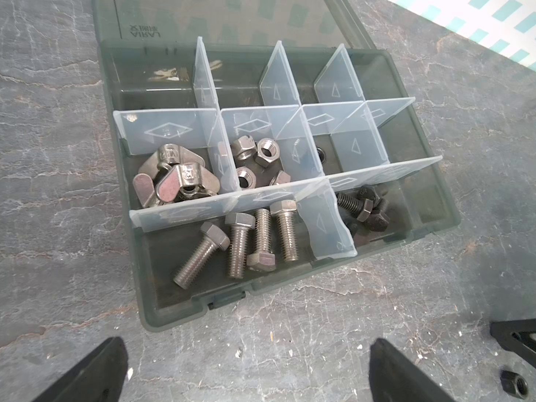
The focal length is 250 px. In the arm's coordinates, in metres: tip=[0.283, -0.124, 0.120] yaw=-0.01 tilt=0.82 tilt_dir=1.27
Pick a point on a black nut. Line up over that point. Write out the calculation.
Black nut: at (515, 386)
Going straight down, the gripper lands at: (200, 326)
Gap right in the image ≈ 0.329 m
Gap up in the image ≈ -0.065 m
Image right, in the arm's axes = (cos(yaw), sin(yaw)) = (cos(-0.01), sin(-0.01)) = (1.000, -0.010)
Image up, in the arm's axes = (-sin(yaw), cos(yaw)) = (0.010, 1.000)
Move = gap right × image right + gap up × image up = 0.329 × (1.000, -0.010) + (-0.065) × (0.010, 1.000) = (0.328, -0.068) m
New position = tip + move = (0.283, -0.124) + (0.328, -0.068) = (0.611, -0.192) m
Distance to move = √(0.328² + (-0.068)²) = 0.335 m
Lined up before moving (within 0.02 m)? 0.335 ≥ 0.02, so no
